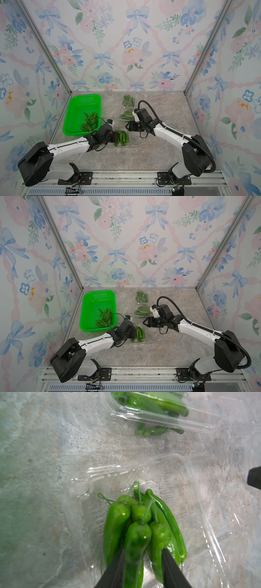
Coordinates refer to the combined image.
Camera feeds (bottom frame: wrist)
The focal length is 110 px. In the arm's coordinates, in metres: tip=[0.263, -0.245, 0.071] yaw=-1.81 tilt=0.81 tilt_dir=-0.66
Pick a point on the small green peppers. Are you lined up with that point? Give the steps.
Small green peppers: at (136, 536)
Going straight down, the gripper lands at: (140, 550)
Offset right in the picture ≈ -0.004 m
Offset up in the picture ≈ 0.011 m
Picture right, in the arm's axes = (cos(yaw), sin(yaw)) = (cos(-1.81), sin(-1.81)) = (-0.237, -0.972)
Picture up, in the arm's axes = (-sin(yaw), cos(yaw)) = (0.972, -0.237)
Move = offset right * picture right + offset up * picture up = -0.004 * (-0.237, -0.972) + 0.011 * (0.972, -0.237) = (0.012, 0.001) m
Goal = tip + move = (0.263, -0.245) + (0.012, 0.001) = (0.275, -0.244) m
Distance to move = sqrt(0.012^2 + 0.001^2) = 0.012 m
Lined up (within 0.02 m)? 0.012 < 0.02, so yes
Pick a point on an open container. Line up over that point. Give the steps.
Open container: at (203, 497)
Going straight down, the gripper lands at: (140, 550)
Offset right in the picture ≈ 0.147 m
Offset up in the picture ≈ 0.063 m
Picture right, in the arm's axes = (cos(yaw), sin(yaw)) = (cos(-1.81), sin(-1.81)) = (-0.237, -0.972)
Picture up, in the arm's axes = (-sin(yaw), cos(yaw)) = (0.972, -0.237)
Move = offset right * picture right + offset up * picture up = 0.147 * (-0.237, -0.972) + 0.063 * (0.972, -0.237) = (0.026, -0.158) m
Goal = tip + move = (0.263, -0.245) + (0.026, -0.158) = (0.289, -0.403) m
Distance to move = sqrt(0.026^2 + (-0.158)^2) = 0.160 m
Lined up before the move (within 0.02 m)? 0.160 >= 0.02, so no
